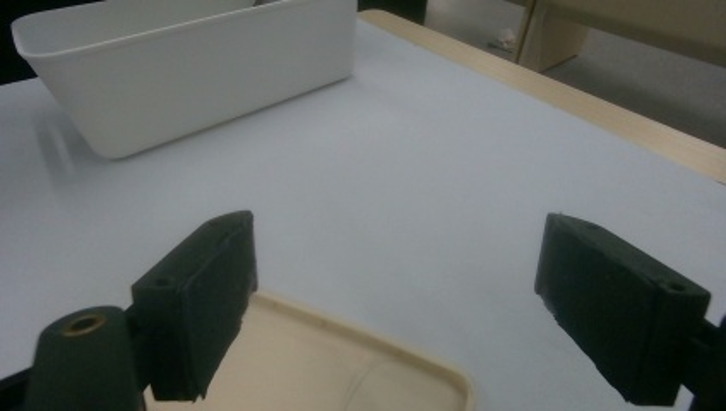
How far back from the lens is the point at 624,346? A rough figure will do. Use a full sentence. The estimated depth of the point at 624,346 from the camera is 0.07 metres.
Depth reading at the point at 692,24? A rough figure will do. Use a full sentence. Along the camera's viewing axis, the point at 692,24 is 1.25 metres out.
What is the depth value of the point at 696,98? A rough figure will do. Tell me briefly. The point at 696,98 is at a depth of 1.76 metres.
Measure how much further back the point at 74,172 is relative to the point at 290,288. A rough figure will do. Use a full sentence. Subtracting the depth of the point at 290,288 from that of the point at 74,172 gives 0.07 metres.
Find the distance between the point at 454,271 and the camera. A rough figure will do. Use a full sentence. The distance between the lens and the point at 454,271 is 0.23 metres.
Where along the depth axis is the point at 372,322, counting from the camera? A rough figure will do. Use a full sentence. From where the picture was taken, the point at 372,322 is about 0.21 metres away.
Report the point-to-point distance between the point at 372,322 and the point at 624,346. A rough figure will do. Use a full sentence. The point at 624,346 lies at a distance from the point at 372,322 of about 0.15 metres.
